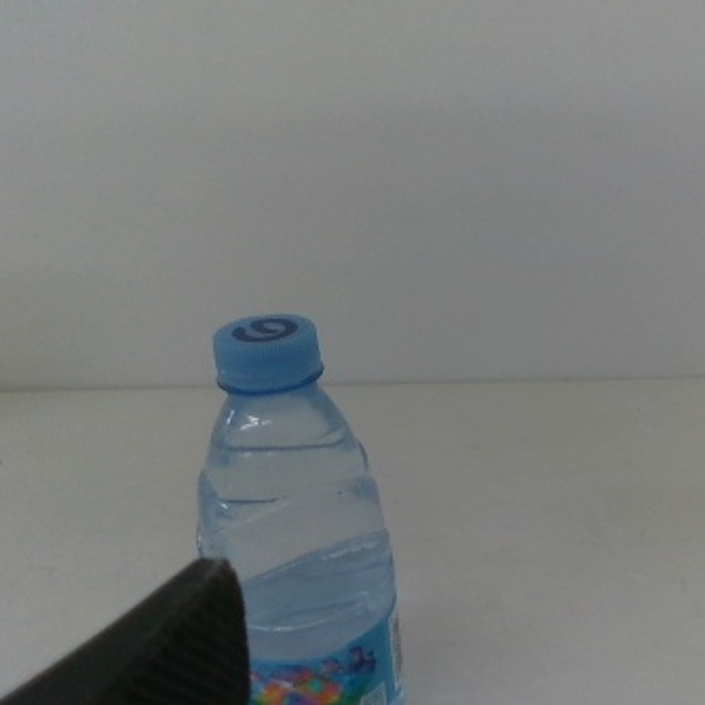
### Along the line the hand is pointing, how far ahead of the fingertips does the bottle at pixel (290, 509) lie? Tell me briefly.
Looking down the gripper's axis, the fingertips are behind the bottle at pixel (290, 509) by 17.1cm.

### In this picture, the bottle at pixel (290, 509) is left of the gripper or right? Tell me briefly.
To center on the bottle at pixel (290, 509), the arm must translate left.

